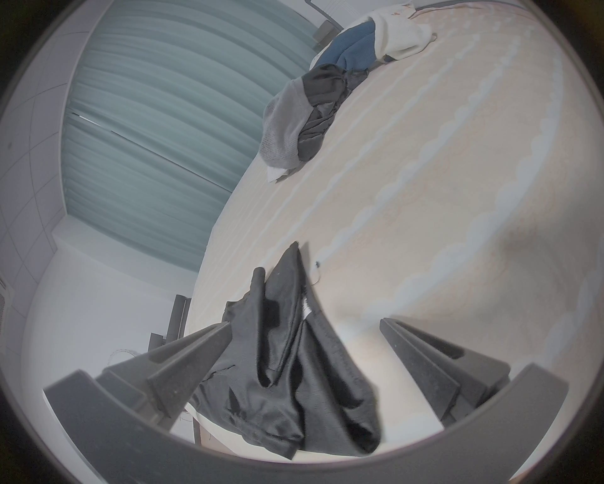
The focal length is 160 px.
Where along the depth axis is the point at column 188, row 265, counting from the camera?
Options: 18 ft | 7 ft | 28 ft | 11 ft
7 ft
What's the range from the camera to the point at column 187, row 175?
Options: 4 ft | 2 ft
4 ft
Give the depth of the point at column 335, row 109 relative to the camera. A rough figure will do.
1 ft
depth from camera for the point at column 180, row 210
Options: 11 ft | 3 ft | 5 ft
5 ft
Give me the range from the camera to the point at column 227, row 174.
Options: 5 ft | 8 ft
5 ft
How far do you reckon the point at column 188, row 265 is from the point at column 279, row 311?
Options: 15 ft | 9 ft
9 ft
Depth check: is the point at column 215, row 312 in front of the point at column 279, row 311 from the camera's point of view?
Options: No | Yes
No
